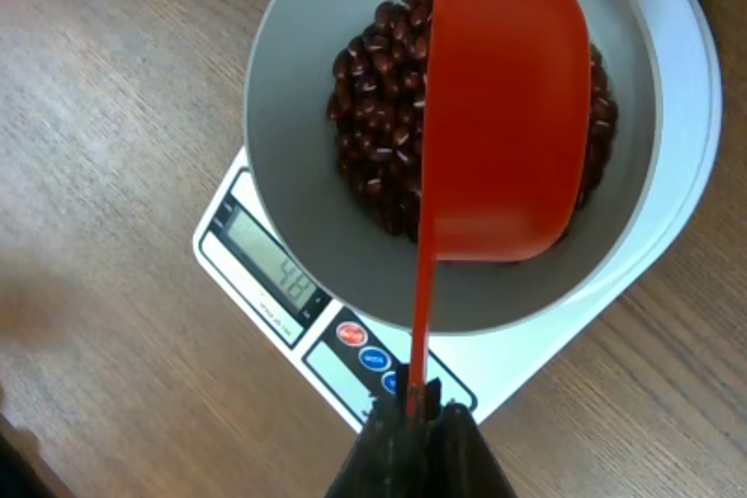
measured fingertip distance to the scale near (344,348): 6.9 in
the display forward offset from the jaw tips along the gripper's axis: 6.7 in
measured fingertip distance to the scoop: 1.9 in
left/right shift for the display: 3.3 in to the left
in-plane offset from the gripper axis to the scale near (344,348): 1.5 in to the left, 3.6 in down
